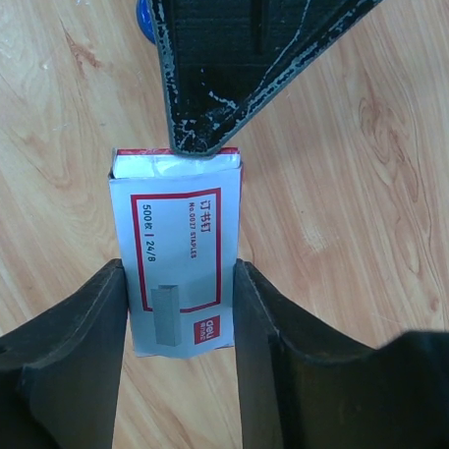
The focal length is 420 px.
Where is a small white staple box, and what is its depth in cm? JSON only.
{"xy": [174, 193], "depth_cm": 12.1}
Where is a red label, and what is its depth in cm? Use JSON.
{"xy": [206, 328], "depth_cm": 14.6}
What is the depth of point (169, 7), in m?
0.09
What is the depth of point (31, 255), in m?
0.23
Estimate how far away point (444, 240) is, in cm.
30.2
